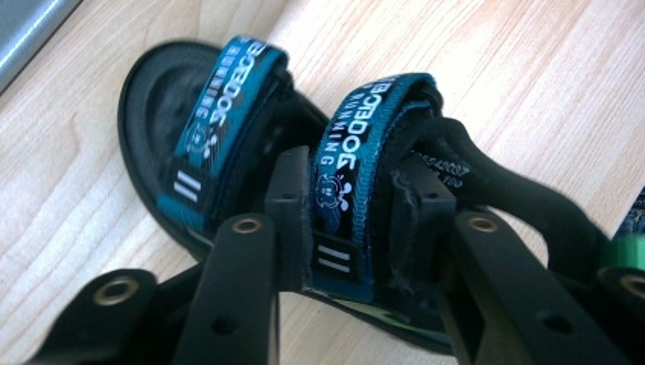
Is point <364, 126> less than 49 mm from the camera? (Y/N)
N
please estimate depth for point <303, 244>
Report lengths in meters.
0.084 m
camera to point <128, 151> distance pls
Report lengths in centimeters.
15.0 cm
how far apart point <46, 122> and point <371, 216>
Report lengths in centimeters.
16.3 cm
